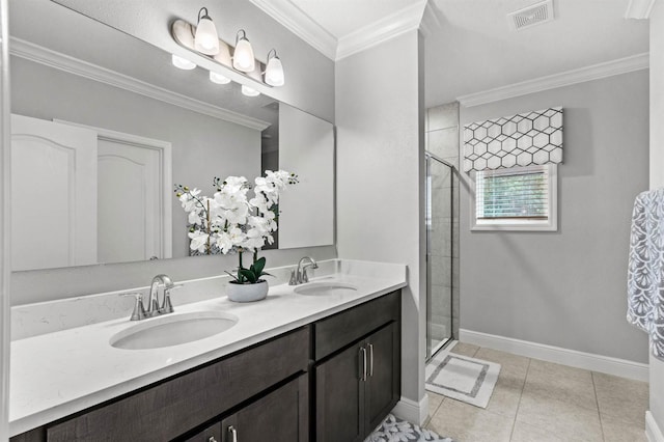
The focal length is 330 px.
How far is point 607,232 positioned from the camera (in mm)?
2656

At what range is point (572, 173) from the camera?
2791 mm

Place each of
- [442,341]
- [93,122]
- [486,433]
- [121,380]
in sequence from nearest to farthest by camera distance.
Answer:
[121,380], [93,122], [486,433], [442,341]

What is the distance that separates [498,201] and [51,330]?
10.9 ft

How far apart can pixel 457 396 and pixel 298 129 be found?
83.9 inches

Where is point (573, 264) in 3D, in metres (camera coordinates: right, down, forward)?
(2.05, 0.37, 2.79)

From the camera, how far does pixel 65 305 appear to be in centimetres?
115

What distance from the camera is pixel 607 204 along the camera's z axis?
8.71ft

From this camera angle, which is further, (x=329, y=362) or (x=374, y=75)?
(x=374, y=75)

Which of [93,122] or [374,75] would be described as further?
[374,75]

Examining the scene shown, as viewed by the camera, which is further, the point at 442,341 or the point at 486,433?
the point at 442,341

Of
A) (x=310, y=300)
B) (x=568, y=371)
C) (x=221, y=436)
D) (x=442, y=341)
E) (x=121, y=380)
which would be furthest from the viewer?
(x=442, y=341)

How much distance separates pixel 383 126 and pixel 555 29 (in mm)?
1310

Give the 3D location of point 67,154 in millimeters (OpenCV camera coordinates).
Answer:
(-951, -241, 1183)

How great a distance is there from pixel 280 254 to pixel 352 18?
155 centimetres

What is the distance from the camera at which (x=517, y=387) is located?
2.43 m

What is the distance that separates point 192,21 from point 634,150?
3.20 metres

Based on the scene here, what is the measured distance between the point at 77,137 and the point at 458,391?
267 cm

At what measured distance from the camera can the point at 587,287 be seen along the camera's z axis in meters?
2.74

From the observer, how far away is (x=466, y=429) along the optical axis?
1955mm

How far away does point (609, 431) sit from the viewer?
1.94 m

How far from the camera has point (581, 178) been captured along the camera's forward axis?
2.76 metres

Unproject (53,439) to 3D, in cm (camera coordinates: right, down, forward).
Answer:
(-58, 45, 68)
